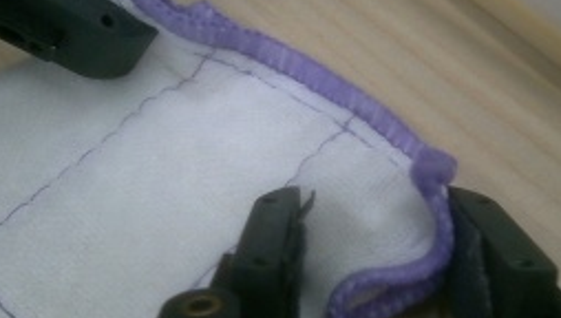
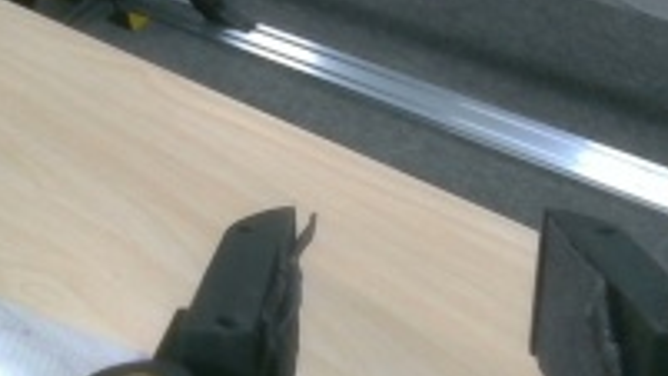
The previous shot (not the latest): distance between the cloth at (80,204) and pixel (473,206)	3.1 inches
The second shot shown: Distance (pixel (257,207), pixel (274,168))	1.2 inches
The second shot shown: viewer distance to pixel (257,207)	16.3 inches
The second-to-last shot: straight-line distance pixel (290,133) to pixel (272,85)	0.6 inches
